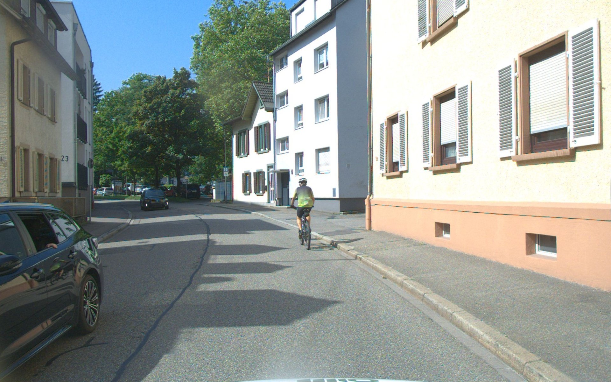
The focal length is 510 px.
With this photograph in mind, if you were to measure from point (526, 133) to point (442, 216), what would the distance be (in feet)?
11.4

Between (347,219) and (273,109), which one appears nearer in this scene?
(347,219)

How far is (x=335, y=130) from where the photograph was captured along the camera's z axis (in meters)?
28.0

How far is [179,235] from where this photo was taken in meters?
17.7

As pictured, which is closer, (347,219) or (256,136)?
(347,219)

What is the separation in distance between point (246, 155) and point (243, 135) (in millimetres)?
1759

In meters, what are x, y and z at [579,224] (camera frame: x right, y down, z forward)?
(3.61, 0.47, 6.91)

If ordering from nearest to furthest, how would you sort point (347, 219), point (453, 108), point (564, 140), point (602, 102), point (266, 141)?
point (602, 102) → point (564, 140) → point (453, 108) → point (347, 219) → point (266, 141)

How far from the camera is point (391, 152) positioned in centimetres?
1517

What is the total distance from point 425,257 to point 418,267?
1082mm

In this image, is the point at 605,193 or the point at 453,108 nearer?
the point at 605,193

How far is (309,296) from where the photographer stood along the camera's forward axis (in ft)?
24.3

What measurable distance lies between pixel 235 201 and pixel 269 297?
37.1 metres

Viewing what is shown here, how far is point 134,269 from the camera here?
33.9ft

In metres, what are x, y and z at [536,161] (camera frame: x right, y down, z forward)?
(3.50, -0.39, 7.98)

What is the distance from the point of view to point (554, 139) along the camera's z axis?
8.20 m

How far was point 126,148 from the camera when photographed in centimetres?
6444

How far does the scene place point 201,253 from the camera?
12.2 m

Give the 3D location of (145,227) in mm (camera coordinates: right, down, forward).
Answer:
(-7216, 1654, 22447)

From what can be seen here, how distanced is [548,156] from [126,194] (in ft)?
255

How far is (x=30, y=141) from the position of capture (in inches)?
730

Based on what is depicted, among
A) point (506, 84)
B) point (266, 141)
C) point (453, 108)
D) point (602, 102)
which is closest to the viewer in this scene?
point (602, 102)

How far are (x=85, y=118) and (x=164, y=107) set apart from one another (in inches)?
738
